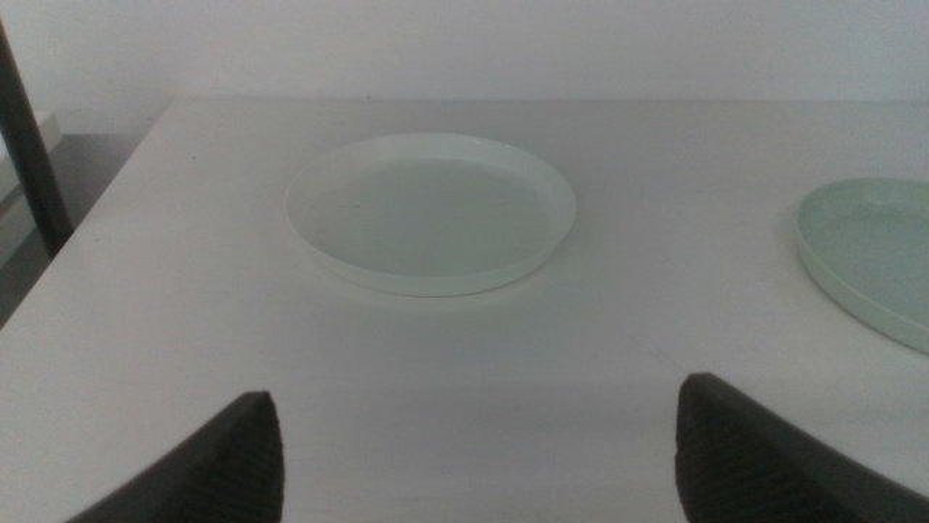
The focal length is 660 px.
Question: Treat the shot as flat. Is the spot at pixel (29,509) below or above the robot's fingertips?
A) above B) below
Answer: B

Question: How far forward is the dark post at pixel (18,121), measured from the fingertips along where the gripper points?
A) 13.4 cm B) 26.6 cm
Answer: B

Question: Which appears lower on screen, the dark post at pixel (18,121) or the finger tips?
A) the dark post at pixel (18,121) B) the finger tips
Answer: B

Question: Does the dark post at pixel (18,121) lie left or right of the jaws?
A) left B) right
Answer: A

